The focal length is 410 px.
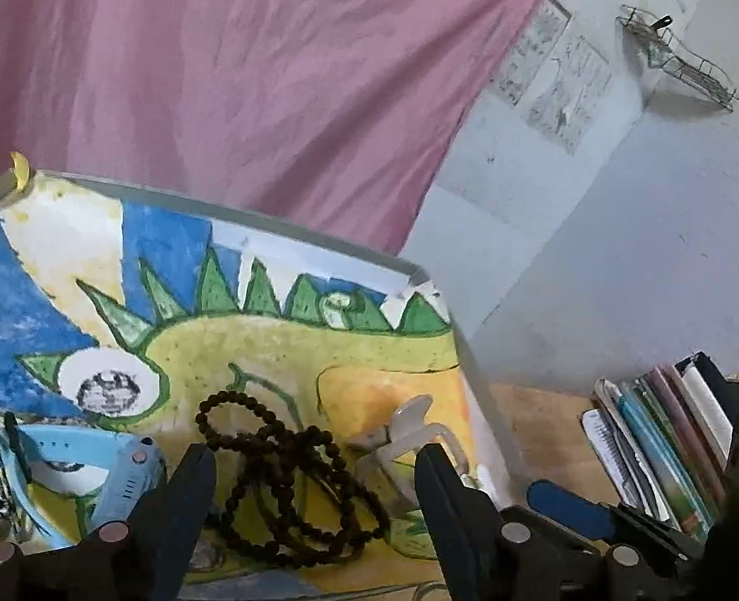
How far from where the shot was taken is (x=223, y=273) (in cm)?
26.5

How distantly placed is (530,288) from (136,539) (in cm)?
117.7

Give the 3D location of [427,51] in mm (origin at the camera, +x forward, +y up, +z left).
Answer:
(602, 429, -113)

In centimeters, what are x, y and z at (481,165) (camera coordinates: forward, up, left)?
(87.2, 31.1, -26.2)

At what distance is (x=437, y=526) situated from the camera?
0.09m

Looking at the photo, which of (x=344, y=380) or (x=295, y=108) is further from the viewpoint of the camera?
(x=295, y=108)

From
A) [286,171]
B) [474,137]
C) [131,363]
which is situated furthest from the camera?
[474,137]

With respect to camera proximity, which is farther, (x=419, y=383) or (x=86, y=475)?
(x=419, y=383)

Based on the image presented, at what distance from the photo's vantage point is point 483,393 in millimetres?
275

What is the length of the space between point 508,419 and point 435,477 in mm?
257

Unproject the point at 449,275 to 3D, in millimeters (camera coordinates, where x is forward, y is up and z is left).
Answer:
(1069, 68, -212)

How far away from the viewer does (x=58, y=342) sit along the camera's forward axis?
0.533ft

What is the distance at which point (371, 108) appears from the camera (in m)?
0.66

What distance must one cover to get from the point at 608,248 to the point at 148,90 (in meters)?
1.06

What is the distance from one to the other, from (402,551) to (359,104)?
662 mm

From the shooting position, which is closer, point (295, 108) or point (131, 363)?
point (131, 363)

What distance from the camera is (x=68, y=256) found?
20.6 cm

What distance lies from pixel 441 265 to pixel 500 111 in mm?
422

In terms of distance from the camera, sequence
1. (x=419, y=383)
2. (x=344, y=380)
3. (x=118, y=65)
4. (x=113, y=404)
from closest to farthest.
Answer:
1. (x=113, y=404)
2. (x=344, y=380)
3. (x=419, y=383)
4. (x=118, y=65)

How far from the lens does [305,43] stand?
555 millimetres

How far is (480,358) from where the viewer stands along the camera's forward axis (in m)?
1.22

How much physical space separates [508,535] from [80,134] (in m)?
0.79

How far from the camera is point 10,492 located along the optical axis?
8.8cm
